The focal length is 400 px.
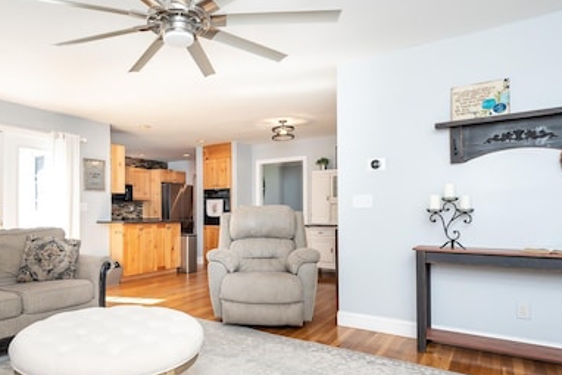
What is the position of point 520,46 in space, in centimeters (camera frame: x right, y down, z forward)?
(166, -100, 334)

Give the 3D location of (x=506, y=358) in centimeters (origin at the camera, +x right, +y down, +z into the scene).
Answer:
(157, 123, 316)

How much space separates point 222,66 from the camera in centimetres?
376

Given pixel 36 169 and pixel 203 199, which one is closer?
pixel 36 169

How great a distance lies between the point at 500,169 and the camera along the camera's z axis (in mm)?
3376

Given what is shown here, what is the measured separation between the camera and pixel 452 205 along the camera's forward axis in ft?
11.4

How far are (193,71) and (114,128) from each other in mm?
2935

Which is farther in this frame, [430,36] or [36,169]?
[36,169]

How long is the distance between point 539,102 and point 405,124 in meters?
0.87

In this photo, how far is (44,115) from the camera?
16.0 ft

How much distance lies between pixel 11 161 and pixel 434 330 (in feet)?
15.9

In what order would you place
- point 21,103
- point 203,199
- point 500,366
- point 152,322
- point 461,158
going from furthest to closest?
point 203,199, point 21,103, point 461,158, point 500,366, point 152,322

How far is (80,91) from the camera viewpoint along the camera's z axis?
4.20 metres

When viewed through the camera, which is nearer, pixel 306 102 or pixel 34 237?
pixel 34 237

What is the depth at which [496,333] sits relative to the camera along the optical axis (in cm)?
334

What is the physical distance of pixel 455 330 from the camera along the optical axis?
3.45 metres

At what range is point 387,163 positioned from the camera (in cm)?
375

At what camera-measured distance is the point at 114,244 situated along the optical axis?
572cm

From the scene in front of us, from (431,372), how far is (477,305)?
0.91 metres

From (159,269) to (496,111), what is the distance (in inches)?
206

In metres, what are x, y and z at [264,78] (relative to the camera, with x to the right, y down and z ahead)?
(-0.21, -1.10, 4.18)

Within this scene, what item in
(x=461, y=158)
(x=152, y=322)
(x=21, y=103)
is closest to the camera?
(x=152, y=322)

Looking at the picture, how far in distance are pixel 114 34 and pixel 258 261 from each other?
2578mm
